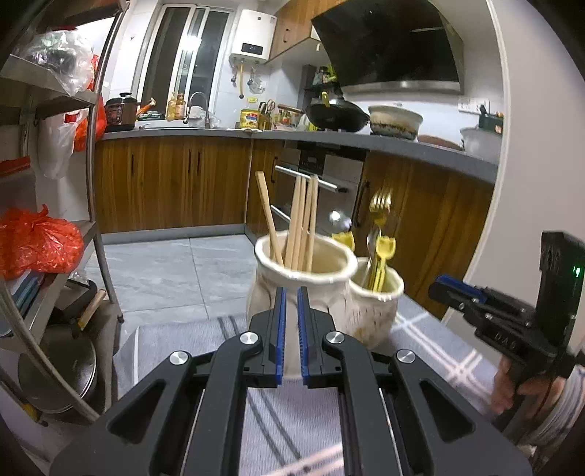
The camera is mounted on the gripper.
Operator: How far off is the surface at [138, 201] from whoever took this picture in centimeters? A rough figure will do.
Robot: 126cm
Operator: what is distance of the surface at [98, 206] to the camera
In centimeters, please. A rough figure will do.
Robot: 112cm
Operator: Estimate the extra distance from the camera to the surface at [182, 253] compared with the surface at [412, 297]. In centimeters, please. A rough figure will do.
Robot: 83cm
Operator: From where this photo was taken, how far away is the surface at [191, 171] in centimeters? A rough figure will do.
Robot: 137cm
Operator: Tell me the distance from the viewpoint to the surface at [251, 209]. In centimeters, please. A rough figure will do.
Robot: 160cm
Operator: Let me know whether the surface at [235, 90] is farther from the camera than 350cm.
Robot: no
